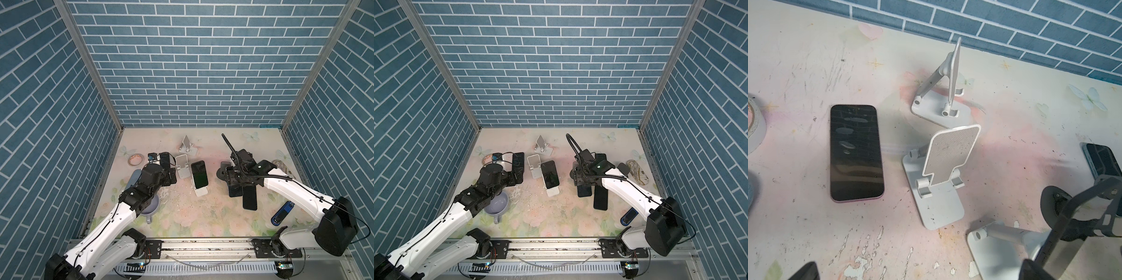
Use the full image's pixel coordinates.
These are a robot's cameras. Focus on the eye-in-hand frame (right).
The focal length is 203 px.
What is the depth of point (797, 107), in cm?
31.9
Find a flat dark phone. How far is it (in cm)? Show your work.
Pixel: (856, 153)
Opposite edges: (856, 104), (857, 200)
Apparent size = sqrt((857 - 856)**2 + (200 - 104)**2) = 96 px
Actual size ~ 14.6 cm
Distance from the camera = focal length * actual size / apparent size = 203 * 14.6 / 96 = 30.9 cm
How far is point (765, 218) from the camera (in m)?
0.243
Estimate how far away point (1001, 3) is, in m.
0.462
